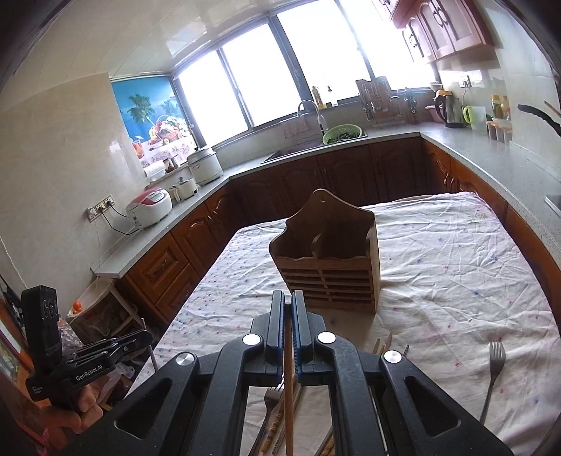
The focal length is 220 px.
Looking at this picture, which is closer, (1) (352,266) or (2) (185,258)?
(1) (352,266)

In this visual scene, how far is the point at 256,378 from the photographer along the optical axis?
66 mm

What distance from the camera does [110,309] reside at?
899mm

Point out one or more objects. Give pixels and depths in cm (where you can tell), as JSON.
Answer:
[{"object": "fork", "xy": [494, 372]}, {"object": "wooden chopstick", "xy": [288, 403], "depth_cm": 9.5}, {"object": "slatted wooden utensil holder", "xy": [330, 263], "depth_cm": 28.1}]

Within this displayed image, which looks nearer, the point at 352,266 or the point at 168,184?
the point at 352,266

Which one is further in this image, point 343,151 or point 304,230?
point 343,151

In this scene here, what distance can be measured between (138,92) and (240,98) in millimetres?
1113

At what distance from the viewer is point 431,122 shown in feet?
3.877

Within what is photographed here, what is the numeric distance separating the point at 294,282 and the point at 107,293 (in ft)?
3.574

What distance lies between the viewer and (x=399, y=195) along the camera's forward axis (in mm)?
1286

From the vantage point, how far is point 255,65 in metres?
1.630

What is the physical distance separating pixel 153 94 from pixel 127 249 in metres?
1.770

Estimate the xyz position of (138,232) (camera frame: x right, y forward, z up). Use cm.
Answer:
(-102.7, 126.2, 6.3)

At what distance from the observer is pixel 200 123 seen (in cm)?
215.6

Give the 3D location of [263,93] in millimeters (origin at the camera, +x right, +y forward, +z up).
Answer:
(-222, 1808, 1493)

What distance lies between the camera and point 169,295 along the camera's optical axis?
41.26 inches

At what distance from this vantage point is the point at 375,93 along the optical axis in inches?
49.35

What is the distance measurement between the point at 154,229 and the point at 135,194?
1.852 feet
